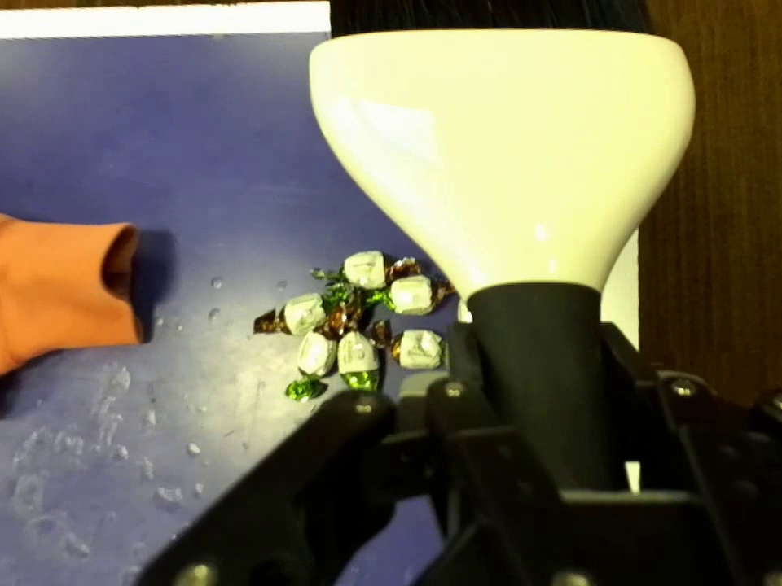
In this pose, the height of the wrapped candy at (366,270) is 0.6 in.
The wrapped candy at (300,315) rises 0.6 in from the table.
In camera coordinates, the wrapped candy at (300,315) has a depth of 13.0 in.
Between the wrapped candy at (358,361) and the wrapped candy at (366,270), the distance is 2.0 in.
